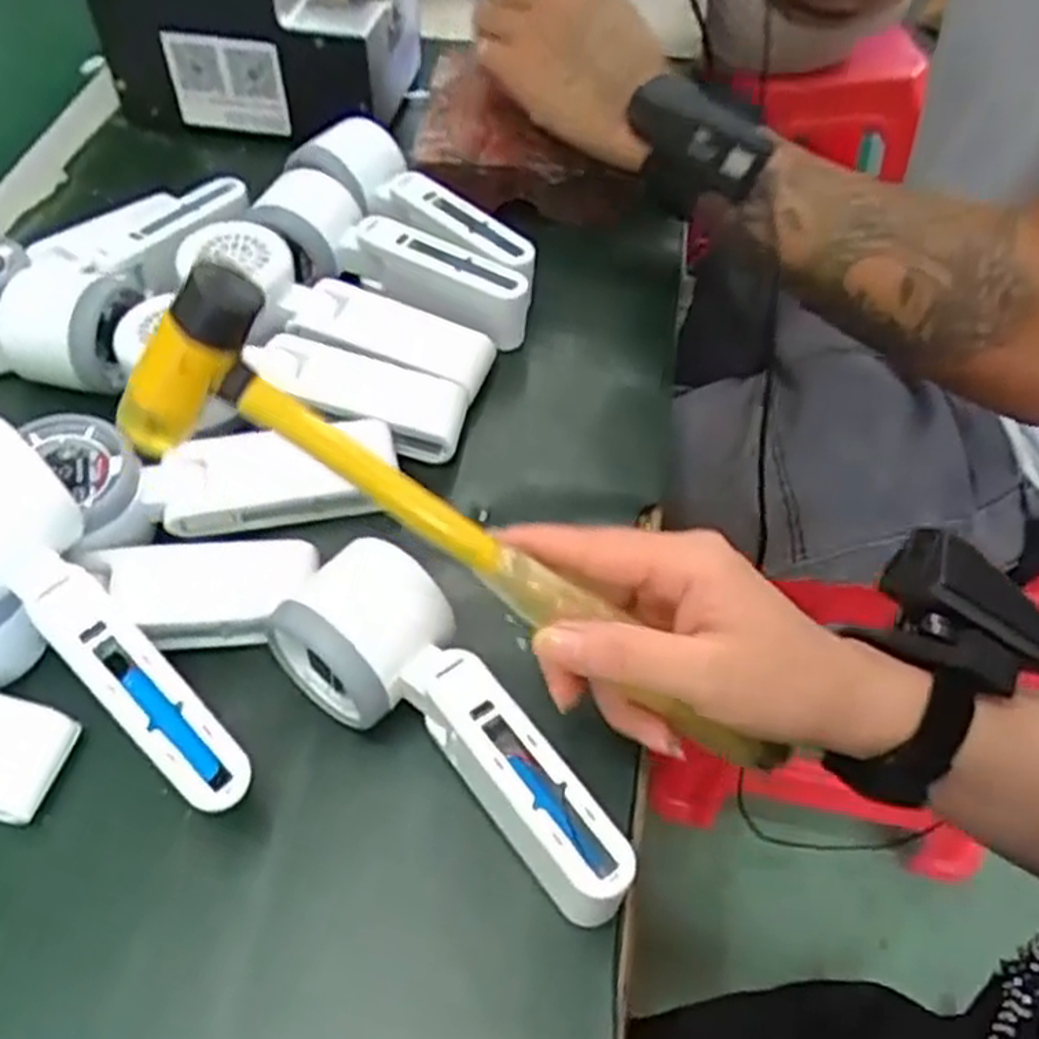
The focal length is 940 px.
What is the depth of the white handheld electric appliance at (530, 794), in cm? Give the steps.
Edge pixels: (307, 578), (625, 897)
True span parallel to the image plane ≈ 17.0 cm
Span in pixels = sqrt((625 - 307)^2 + (897 - 578)^2) = 450 px
Distance = focal length * true span / span in pixels = 940 * 17.0 / 450 = 35.5 cm
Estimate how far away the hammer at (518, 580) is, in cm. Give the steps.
Edge pixels: (194, 266), (767, 769)
True span parallel to the image plane ≈ 26.0 cm
Span in pixels = sqrt((767 - 194)^2 + (769 - 266)^2) = 762 px
Distance = focal length * true span / span in pixels = 940 * 26.0 / 762 = 32.1 cm
